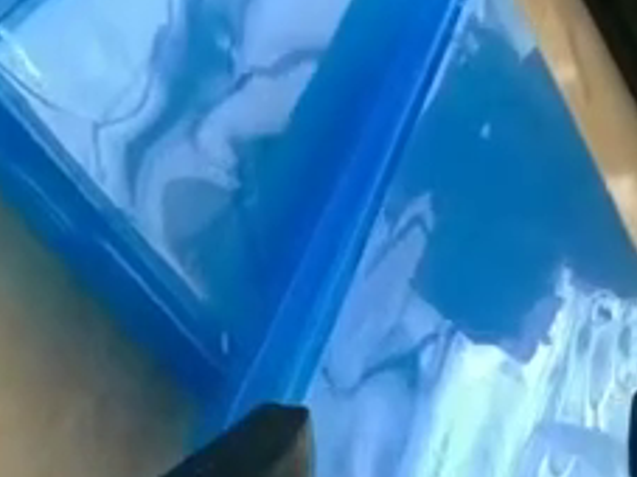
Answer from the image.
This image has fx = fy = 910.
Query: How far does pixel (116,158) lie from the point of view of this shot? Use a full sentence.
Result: The range from the camera to pixel (116,158) is 139 mm.
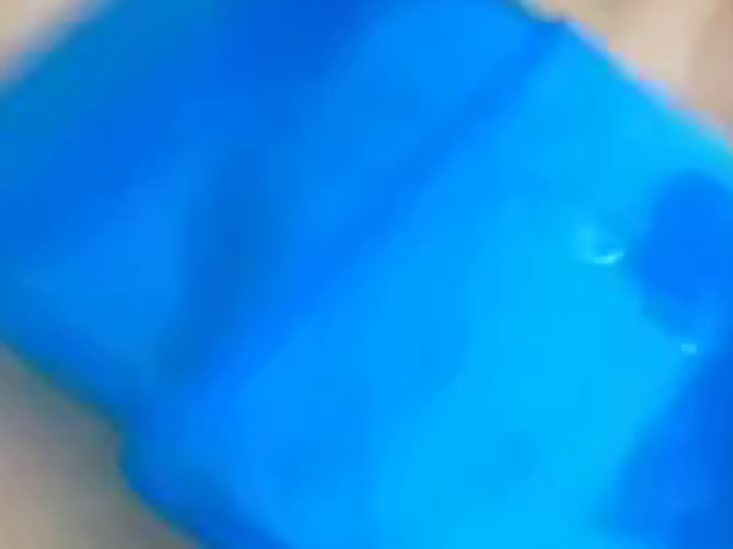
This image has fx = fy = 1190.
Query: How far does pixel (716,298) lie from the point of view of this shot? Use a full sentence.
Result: The range from the camera to pixel (716,298) is 231 mm.
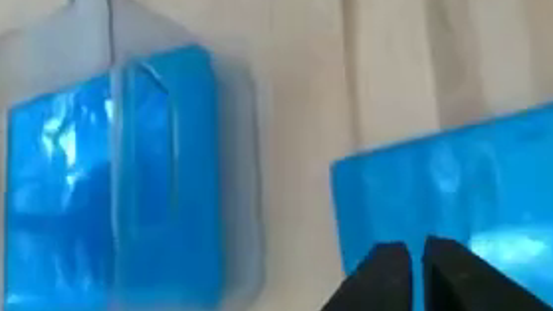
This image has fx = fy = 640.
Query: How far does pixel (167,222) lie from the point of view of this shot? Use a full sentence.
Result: The range from the camera to pixel (167,222) is 339 mm.
